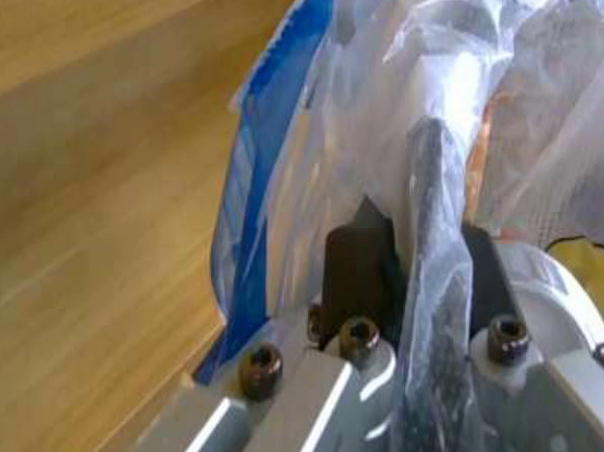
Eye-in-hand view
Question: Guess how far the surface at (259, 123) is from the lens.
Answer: 182 mm or so.

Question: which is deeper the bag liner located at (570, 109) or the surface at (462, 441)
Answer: The bag liner located at (570, 109) is more distant.

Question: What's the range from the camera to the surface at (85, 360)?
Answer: Estimated at 425 mm.

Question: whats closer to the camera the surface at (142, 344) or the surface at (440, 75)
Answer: The nearer one is the surface at (440, 75).

